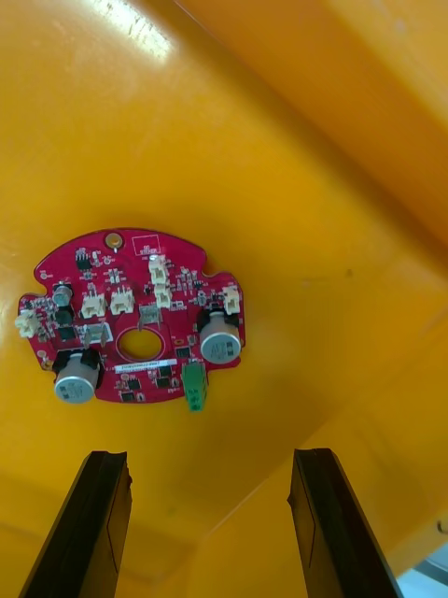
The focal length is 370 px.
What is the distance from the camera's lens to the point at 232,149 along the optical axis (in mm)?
137

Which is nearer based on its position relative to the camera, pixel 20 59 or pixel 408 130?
pixel 408 130

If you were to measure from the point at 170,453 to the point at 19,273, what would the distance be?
0.391 ft

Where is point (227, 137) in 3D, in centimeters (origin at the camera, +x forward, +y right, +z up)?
(13.5, 0.5, 5.6)

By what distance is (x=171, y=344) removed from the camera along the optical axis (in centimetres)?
16.0

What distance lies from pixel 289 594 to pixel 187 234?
16.4 centimetres

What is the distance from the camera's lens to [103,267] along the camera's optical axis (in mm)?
138

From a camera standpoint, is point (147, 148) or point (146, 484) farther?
point (146, 484)

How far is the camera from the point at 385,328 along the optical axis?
173mm

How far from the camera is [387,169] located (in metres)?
0.127

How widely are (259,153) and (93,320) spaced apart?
0.092 metres

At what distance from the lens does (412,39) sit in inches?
2.86

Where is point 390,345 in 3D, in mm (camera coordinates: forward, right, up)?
(177, 85, -27)

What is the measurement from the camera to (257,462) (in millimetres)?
202

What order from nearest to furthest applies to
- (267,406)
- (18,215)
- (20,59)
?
1. (20,59)
2. (18,215)
3. (267,406)

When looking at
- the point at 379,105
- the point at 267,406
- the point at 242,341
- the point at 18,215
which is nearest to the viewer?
the point at 379,105

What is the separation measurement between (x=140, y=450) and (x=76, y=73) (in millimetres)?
174

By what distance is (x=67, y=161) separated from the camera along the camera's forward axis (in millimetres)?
134

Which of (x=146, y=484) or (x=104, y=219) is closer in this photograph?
(x=104, y=219)

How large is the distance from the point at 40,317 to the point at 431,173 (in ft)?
0.479

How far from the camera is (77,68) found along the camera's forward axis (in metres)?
0.123

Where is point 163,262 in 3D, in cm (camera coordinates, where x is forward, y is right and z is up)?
(13.6, -1.9, 1.0)

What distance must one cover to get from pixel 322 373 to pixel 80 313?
117mm
